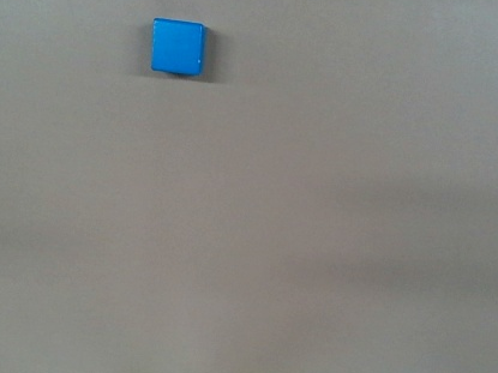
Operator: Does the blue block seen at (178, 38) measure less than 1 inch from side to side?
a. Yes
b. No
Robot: b
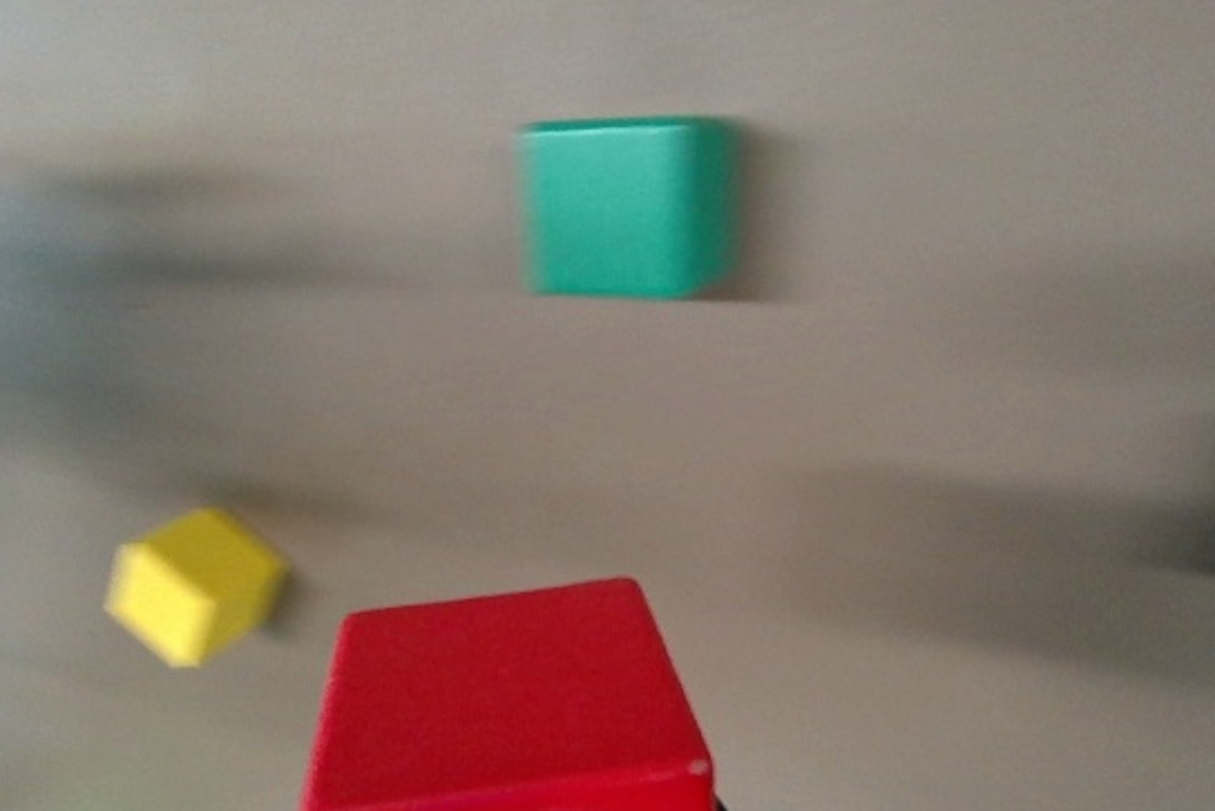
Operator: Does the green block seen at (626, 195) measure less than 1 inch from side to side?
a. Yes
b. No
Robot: b
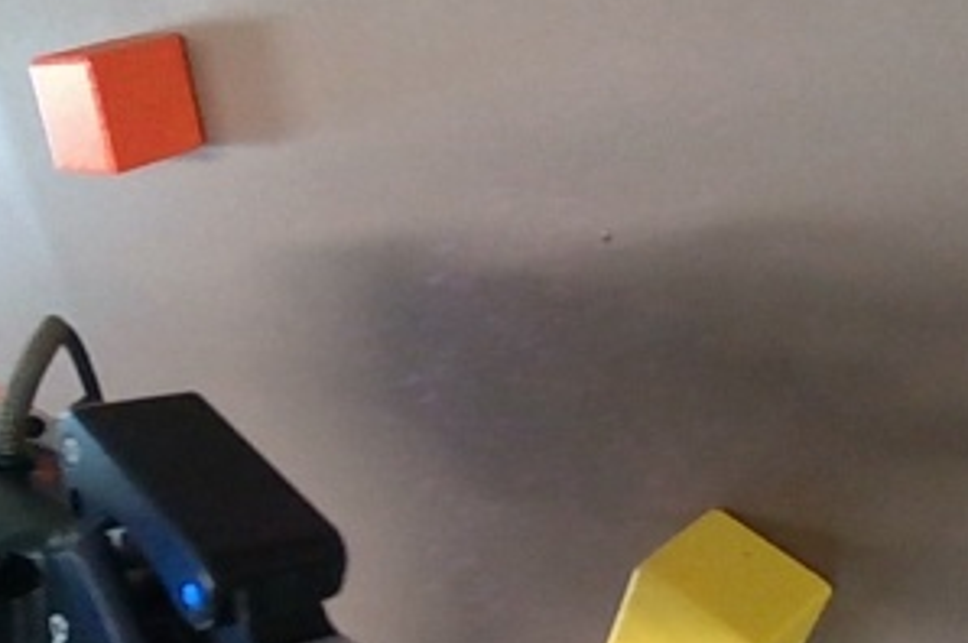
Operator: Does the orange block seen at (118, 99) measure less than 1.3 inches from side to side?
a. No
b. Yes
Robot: a
